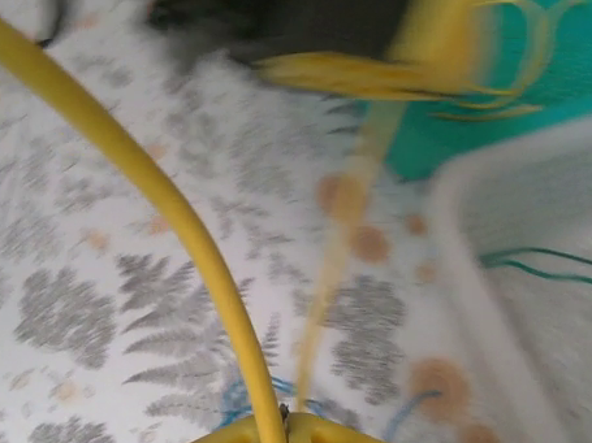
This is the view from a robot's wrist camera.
The estimated depth of the surface at 528,78 from the camera is 44.5 cm.
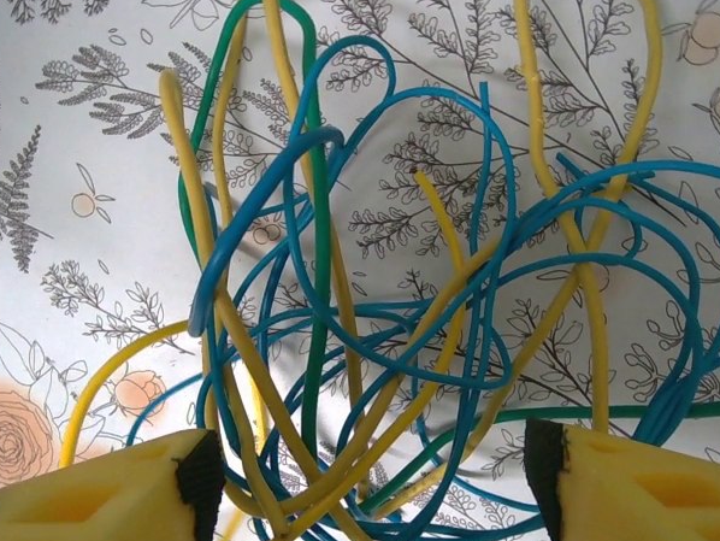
The estimated depth of the surface at 553,164 from the camera is 12.7 cm.
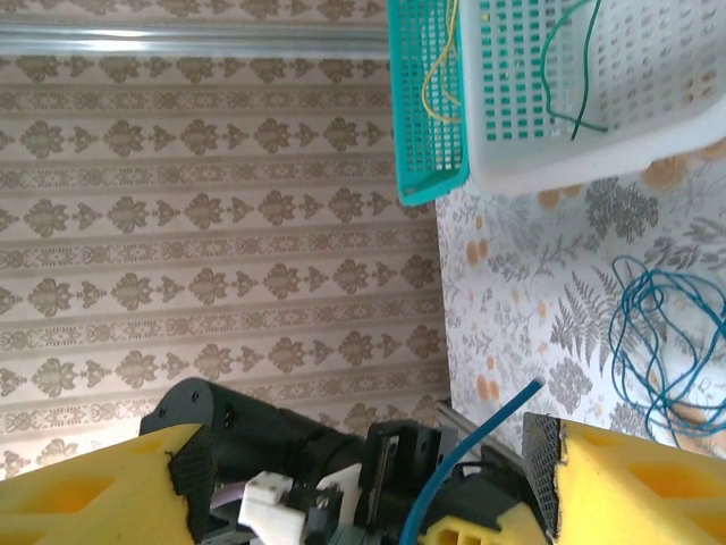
The estimated depth of the surface at 168,366 from the camera is 80.8 cm.
